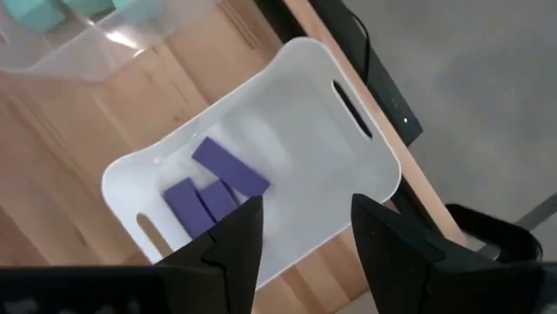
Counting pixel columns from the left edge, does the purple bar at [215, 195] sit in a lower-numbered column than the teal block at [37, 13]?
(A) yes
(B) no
B
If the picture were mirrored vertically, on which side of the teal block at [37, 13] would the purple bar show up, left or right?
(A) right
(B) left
A
